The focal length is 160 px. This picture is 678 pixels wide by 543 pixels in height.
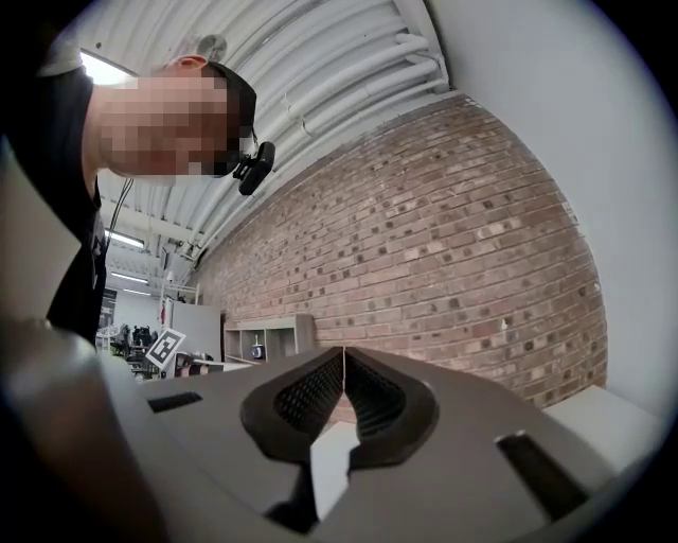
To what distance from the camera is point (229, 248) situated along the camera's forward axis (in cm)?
176.1

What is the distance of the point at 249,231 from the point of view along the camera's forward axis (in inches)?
59.98

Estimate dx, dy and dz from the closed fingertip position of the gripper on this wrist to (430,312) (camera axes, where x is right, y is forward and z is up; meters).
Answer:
(0.347, 0.452, -0.113)

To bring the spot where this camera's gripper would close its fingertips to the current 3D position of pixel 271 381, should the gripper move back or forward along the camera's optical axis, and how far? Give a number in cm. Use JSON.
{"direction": "back", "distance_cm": 4.6}

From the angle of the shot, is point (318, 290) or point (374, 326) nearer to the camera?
point (374, 326)

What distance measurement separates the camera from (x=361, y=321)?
69.7 cm

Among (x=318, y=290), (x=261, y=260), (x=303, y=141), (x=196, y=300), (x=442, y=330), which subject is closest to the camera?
(x=442, y=330)

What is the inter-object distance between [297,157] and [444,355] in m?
1.543

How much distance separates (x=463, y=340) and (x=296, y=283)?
0.899 m

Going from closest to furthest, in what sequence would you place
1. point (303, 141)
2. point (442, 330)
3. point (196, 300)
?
point (442, 330), point (303, 141), point (196, 300)

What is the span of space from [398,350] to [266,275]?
1.037m

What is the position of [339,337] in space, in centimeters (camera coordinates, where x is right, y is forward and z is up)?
(-1.2, 73.5, -33.1)

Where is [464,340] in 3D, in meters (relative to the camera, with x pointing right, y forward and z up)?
(0.446, 0.470, -0.262)

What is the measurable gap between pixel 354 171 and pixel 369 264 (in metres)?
0.636

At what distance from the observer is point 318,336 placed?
79.9 cm

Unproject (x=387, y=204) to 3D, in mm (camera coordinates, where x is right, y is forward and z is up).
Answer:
(227, 756, 327)

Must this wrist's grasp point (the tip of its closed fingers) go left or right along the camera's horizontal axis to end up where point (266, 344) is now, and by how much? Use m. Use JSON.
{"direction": "left", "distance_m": 0.414}

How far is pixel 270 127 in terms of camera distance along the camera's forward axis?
856 millimetres

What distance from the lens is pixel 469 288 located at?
19.66 inches

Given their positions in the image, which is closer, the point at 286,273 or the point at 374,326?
the point at 374,326

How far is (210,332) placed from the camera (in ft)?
4.044

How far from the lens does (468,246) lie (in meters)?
0.527

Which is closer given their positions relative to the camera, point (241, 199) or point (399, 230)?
point (399, 230)

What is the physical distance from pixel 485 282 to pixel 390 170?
2.384 feet

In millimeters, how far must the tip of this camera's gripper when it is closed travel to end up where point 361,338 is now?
635

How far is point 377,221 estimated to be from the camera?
2.508 ft

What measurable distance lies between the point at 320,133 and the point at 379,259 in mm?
1032
